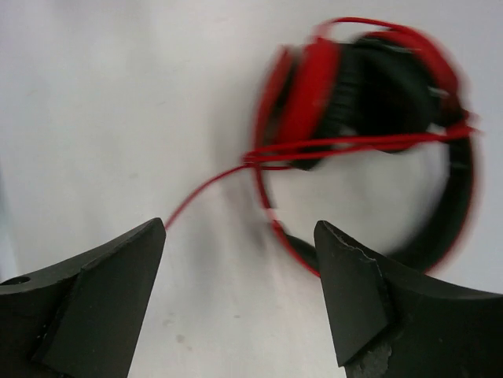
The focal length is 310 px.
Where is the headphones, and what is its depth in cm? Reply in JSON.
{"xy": [388, 84], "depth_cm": 19.0}
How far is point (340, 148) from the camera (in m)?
0.195
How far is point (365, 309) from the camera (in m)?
0.089
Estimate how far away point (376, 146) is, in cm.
19.4
